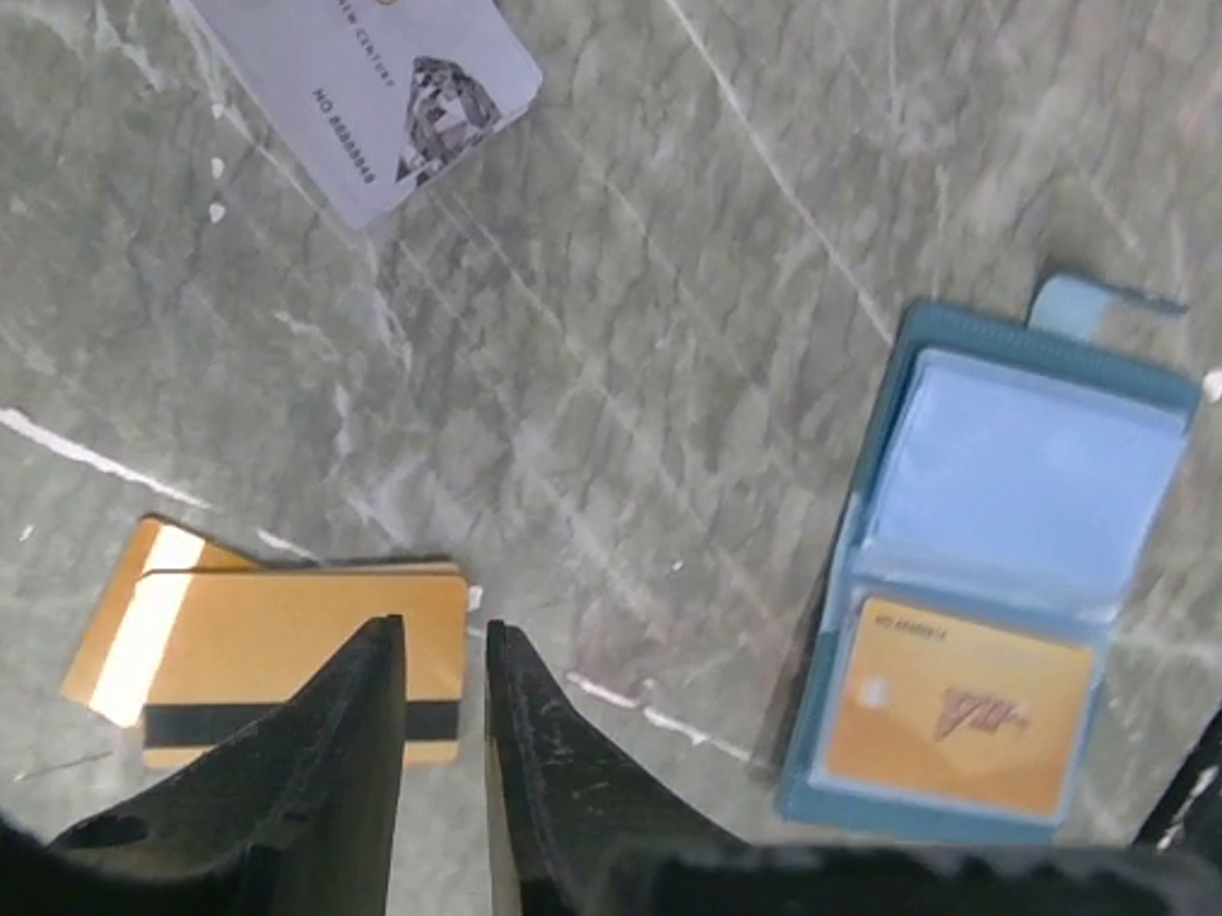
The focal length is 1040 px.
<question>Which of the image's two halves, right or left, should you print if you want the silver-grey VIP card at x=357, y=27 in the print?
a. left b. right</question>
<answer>a</answer>
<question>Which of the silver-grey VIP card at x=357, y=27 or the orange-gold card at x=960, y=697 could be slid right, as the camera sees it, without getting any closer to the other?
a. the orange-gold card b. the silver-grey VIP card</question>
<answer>a</answer>
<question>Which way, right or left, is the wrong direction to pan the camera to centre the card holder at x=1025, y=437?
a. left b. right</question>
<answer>a</answer>
